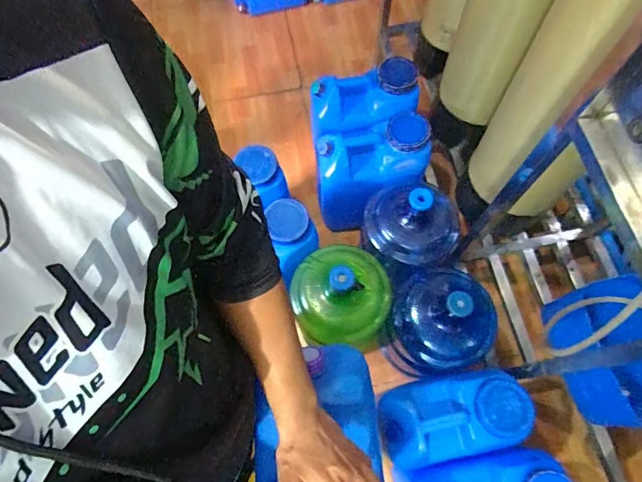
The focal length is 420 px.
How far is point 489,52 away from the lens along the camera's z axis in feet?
3.851

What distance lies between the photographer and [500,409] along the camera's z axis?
2.978ft

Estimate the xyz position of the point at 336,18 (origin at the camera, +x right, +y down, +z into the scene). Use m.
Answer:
(0.066, -0.953, 1.807)

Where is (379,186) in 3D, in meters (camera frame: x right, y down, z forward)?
(0.167, -0.155, 1.206)

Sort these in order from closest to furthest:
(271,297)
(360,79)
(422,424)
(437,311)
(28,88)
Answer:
(28,88), (271,297), (422,424), (437,311), (360,79)

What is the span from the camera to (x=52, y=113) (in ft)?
0.585

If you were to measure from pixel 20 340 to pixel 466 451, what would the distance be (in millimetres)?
966

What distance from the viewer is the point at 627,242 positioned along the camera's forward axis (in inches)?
47.71

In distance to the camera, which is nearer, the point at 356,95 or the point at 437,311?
the point at 437,311

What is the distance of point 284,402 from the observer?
457 mm

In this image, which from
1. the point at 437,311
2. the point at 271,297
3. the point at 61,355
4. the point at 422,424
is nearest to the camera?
the point at 61,355

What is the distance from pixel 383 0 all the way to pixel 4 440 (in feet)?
6.078

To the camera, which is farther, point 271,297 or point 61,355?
point 271,297

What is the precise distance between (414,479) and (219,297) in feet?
2.510

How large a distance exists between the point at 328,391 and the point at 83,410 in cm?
34.8

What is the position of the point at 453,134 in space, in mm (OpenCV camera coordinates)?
(421, -337, 1343)

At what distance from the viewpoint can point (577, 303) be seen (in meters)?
0.945

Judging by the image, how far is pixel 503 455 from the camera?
0.922 metres

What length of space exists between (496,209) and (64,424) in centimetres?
102.2

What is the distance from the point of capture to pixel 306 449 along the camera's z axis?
45.4 cm

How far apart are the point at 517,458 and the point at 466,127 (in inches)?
35.37

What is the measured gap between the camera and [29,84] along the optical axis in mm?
169

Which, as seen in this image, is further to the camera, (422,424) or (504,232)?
(504,232)
